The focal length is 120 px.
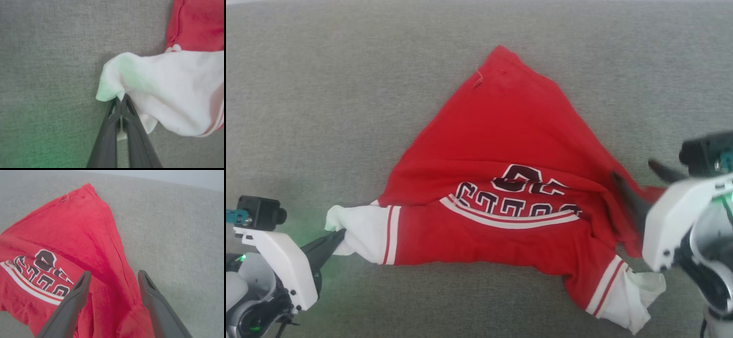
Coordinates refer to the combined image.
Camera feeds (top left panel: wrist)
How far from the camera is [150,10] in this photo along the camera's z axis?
0.317ft

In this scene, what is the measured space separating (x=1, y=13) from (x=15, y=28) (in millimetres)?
15

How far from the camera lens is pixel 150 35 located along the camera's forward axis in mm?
96

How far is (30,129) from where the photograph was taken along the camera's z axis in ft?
0.262

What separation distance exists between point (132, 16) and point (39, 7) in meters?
0.068

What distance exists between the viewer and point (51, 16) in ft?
0.277

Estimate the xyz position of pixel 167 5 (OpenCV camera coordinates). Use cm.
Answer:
(4.9, -7.1, 10.1)

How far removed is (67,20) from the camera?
8.6 cm

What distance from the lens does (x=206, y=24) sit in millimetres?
109

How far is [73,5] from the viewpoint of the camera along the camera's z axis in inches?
3.44

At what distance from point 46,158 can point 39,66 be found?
61 mm

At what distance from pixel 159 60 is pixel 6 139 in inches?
4.58

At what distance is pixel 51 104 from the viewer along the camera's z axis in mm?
82

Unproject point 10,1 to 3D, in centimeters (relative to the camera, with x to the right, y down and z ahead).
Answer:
(-7.0, -5.7, 8.1)
